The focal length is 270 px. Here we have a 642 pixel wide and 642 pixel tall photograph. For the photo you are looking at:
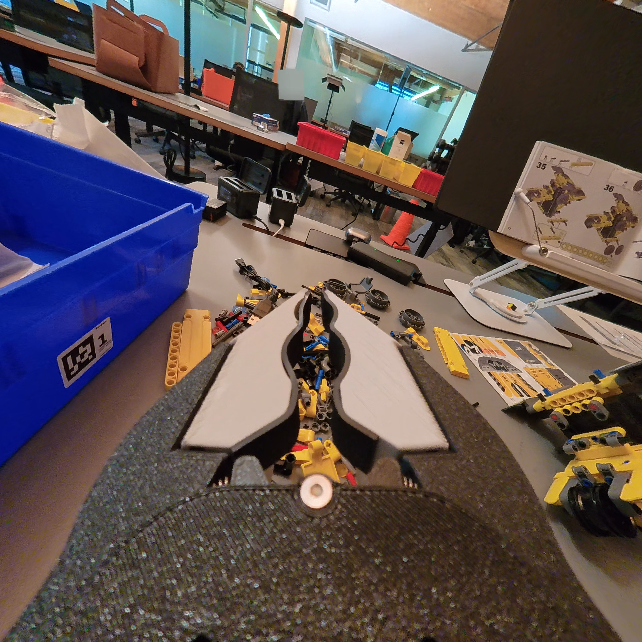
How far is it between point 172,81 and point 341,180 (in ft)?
3.953

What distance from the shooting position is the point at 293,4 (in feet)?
14.796

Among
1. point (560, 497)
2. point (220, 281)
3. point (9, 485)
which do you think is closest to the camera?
point (9, 485)

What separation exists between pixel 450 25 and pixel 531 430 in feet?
21.723

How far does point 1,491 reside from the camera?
13.4 cm

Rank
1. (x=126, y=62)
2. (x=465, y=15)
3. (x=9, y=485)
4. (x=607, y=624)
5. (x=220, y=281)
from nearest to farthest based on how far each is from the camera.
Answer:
(x=607, y=624), (x=9, y=485), (x=220, y=281), (x=126, y=62), (x=465, y=15)

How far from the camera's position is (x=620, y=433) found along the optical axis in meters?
0.215

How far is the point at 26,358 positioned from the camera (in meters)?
0.127

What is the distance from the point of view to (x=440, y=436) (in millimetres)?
66

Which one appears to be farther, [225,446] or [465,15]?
[465,15]

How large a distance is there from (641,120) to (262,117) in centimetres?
191.7

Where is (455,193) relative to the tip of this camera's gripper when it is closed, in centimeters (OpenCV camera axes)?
(19.0, -16.6, 22.8)

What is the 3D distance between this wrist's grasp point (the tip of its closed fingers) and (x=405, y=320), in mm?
257

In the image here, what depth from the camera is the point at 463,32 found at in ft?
14.378

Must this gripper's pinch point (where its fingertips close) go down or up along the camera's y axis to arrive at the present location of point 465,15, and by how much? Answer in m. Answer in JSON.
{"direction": "up", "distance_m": 4.791}

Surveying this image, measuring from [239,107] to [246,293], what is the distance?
2728 millimetres

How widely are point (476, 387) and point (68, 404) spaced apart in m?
0.379

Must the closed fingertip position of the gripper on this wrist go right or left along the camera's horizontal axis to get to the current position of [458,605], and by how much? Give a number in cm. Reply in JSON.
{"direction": "right", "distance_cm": 2.0}

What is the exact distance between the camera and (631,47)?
13.38 inches

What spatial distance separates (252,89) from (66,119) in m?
2.556

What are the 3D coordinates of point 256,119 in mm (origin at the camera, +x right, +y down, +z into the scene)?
(-420, -1310, 1749)

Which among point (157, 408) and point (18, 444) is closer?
point (157, 408)

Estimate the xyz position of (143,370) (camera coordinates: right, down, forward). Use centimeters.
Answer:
(-13.7, 3.8, 20.8)

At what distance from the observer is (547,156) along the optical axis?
1.207 ft

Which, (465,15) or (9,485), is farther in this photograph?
(465,15)

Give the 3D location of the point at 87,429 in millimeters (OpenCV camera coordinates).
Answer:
(-144, 67, 166)

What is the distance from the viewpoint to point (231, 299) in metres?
0.311
